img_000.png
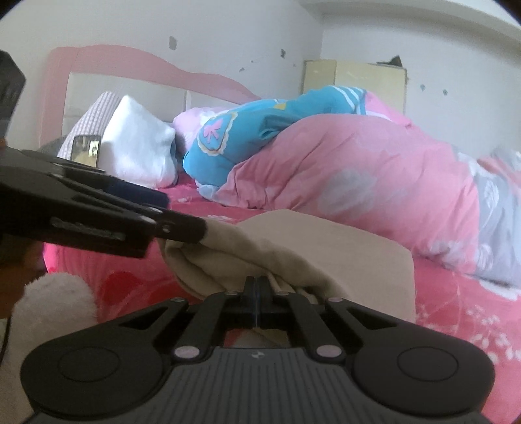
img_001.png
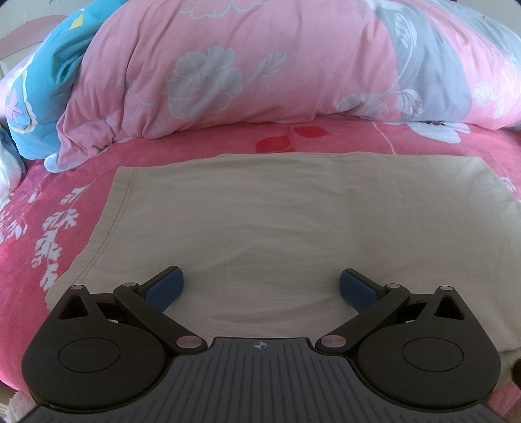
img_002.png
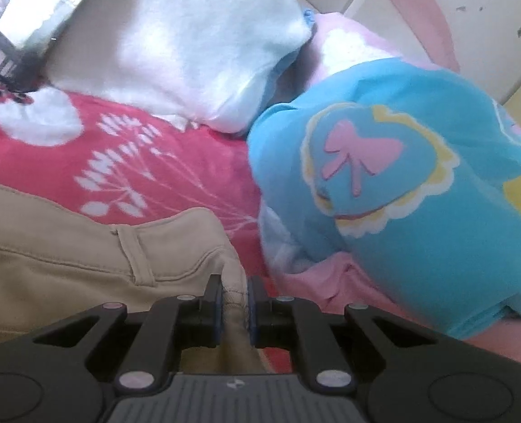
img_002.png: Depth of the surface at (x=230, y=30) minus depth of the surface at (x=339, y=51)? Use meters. Approximately -0.102 m
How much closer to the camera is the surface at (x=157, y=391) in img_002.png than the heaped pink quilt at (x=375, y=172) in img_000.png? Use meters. 0.333 m
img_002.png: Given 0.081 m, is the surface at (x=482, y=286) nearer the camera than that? No
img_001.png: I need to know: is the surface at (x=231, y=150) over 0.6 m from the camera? No
